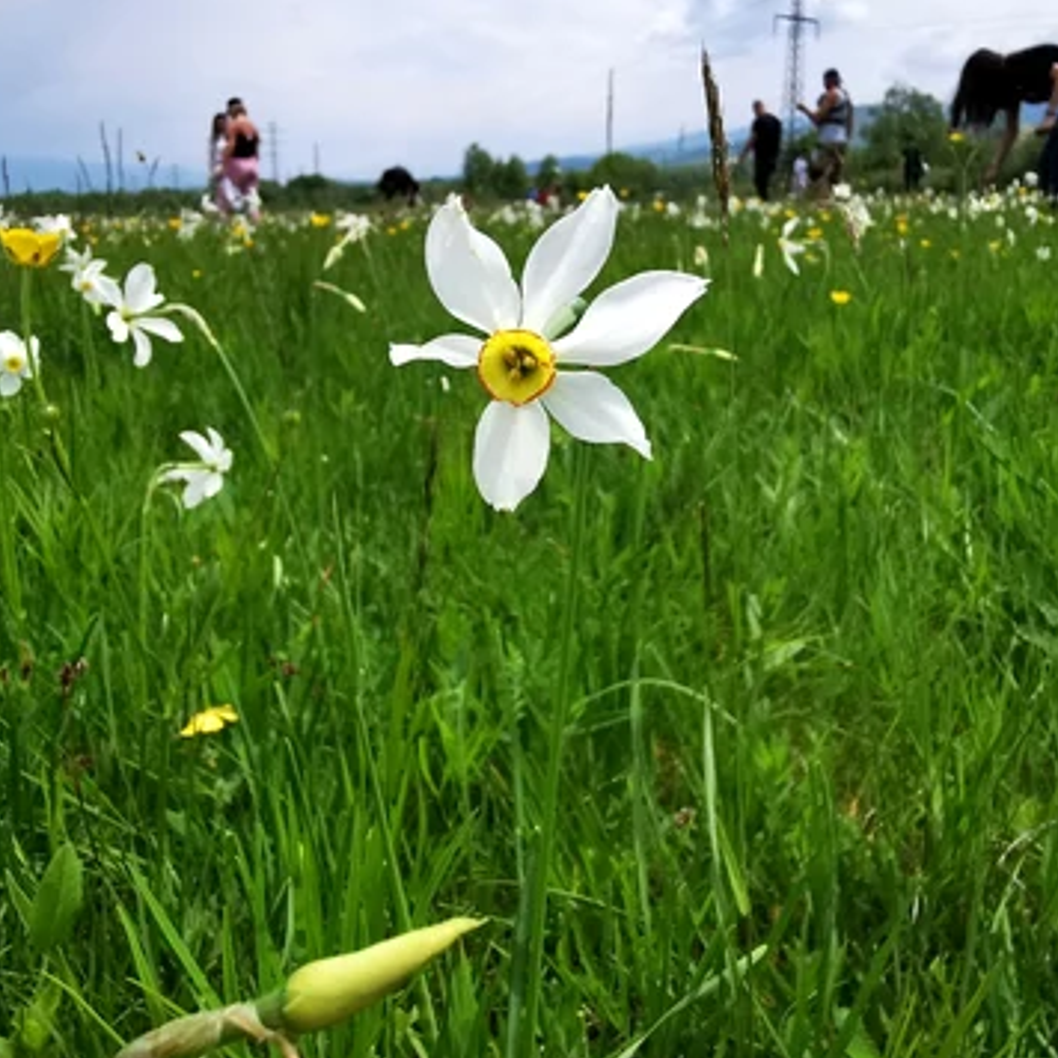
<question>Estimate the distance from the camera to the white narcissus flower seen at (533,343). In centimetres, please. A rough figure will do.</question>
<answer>~24 centimetres</answer>
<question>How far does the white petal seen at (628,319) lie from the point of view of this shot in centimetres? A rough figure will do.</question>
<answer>~23 centimetres</answer>
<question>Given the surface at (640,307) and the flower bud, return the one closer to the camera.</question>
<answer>the flower bud</answer>
